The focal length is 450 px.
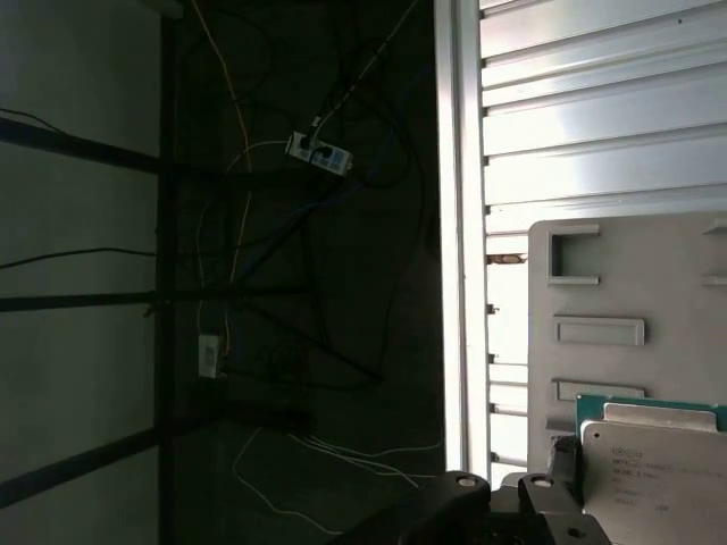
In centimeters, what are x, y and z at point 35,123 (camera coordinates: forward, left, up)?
(116.5, 85.2, 41.4)

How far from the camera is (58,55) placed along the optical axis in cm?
122.1

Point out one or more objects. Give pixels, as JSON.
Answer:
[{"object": "cpu", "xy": [653, 466]}]

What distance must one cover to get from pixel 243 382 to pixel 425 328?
575 mm

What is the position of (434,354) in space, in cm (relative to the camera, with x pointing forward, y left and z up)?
(109.0, -17.7, -17.8)

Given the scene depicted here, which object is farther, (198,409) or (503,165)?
(198,409)

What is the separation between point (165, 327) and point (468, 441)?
128.6 cm

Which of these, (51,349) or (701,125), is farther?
(51,349)

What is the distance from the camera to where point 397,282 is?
112.8cm

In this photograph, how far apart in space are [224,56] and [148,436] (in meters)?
1.220

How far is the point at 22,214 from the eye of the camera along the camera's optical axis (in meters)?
1.150

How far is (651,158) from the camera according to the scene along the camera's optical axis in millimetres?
285

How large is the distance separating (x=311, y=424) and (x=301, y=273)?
1.362 feet

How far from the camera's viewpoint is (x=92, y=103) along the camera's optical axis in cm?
131.5

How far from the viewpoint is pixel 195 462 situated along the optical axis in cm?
139.8

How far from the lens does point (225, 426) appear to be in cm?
135.1

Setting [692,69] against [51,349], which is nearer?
[692,69]

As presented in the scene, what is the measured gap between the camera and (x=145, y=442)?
4.751 feet
